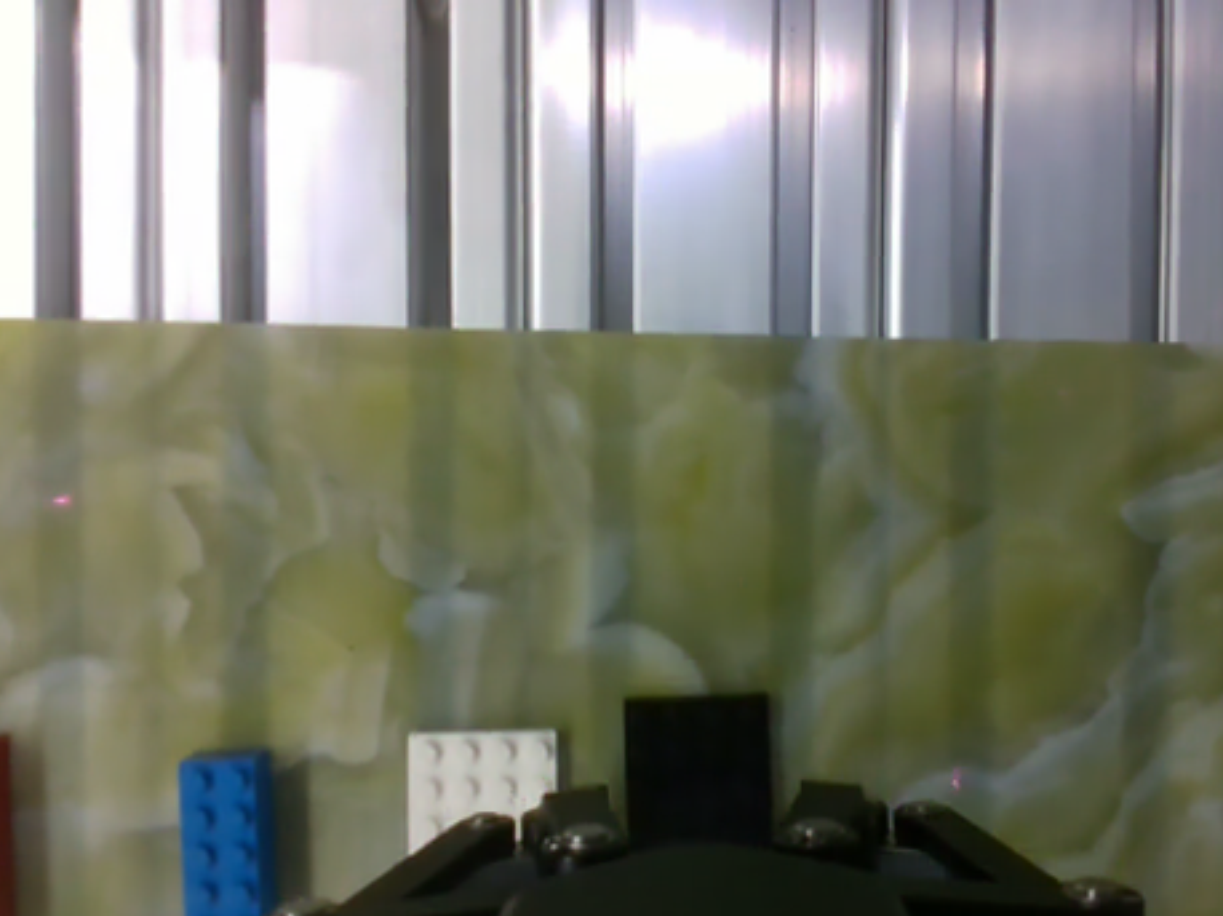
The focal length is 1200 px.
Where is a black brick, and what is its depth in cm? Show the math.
Pixel: (698, 749)
Opposite edges: (626, 771), (770, 771)
Apparent span = 770 − 626 = 144 px
Physical span ≈ 3.1 cm
Distance from the camera = focal length × physical span ÷ apparent span = 1200 × 3.1 ÷ 144 = 25.8 cm
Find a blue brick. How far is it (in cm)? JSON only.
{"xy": [225, 853], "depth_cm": 25.7}
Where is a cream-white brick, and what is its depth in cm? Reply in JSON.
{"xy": [484, 791], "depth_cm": 26.5}
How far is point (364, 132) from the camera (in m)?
0.266
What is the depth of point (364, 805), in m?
0.267
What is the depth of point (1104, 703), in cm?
27.1
